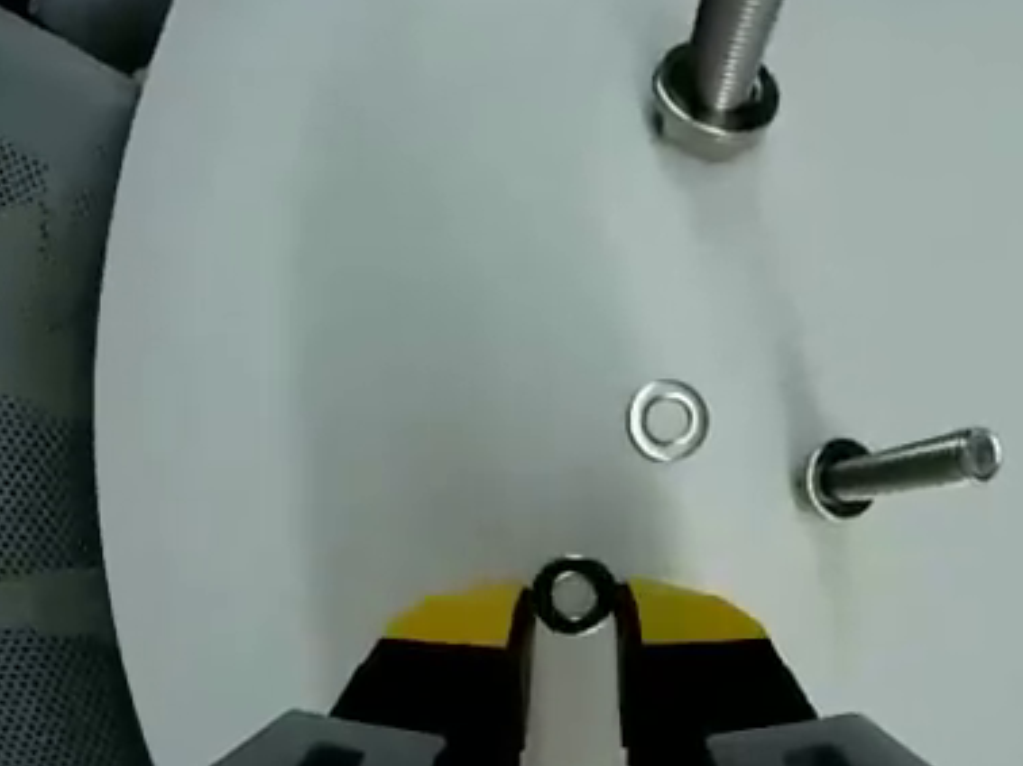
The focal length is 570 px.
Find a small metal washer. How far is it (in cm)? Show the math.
Pixel: (664, 391)
Opposite edges: (668, 380), (668, 461)
Size in the image = 461 - 380 = 81 px
True size ≈ 1.9 cm
Depth = focal length × true size / size in the image = 570 × 1.9 / 81 = 13.4 cm
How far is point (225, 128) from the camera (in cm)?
16.5
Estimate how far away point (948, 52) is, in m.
0.170
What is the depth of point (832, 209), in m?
0.148
